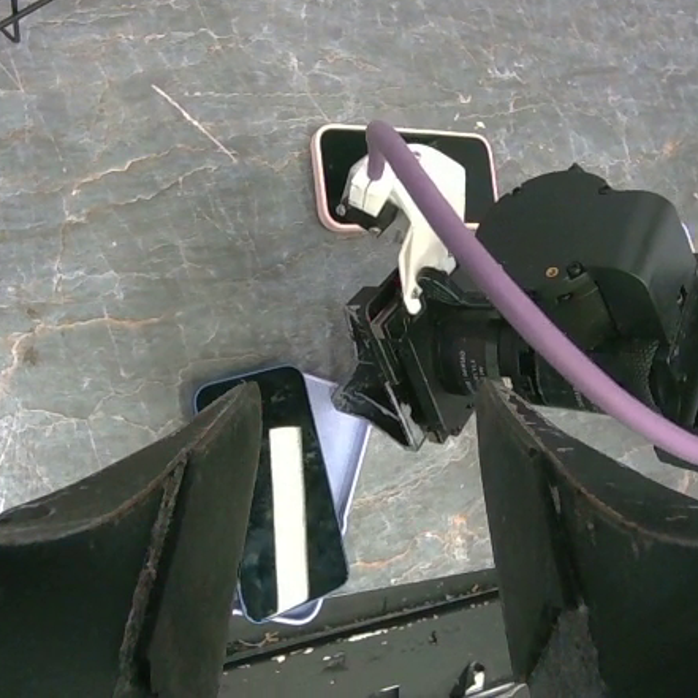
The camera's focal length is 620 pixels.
How far left or right should I steer the arm to line up with the black phone located at (293, 564), in m? left: 0.048
What's the remaining forward stroke to the black phone located at (293, 564), in m? 0.046
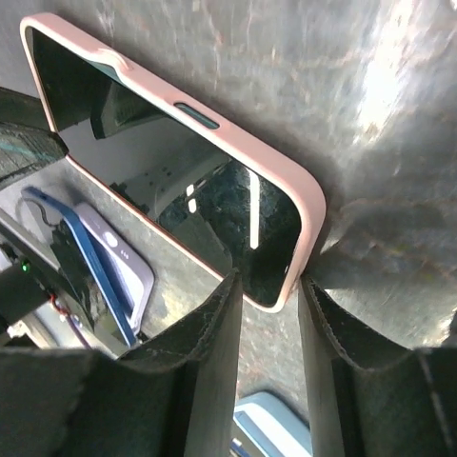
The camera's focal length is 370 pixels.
How far left or right should I steer the arm to line up with the phone located at (229, 200), in m? left: 0.014
What's the remaining forward stroke to the phone located at (229, 200), in m? 0.014
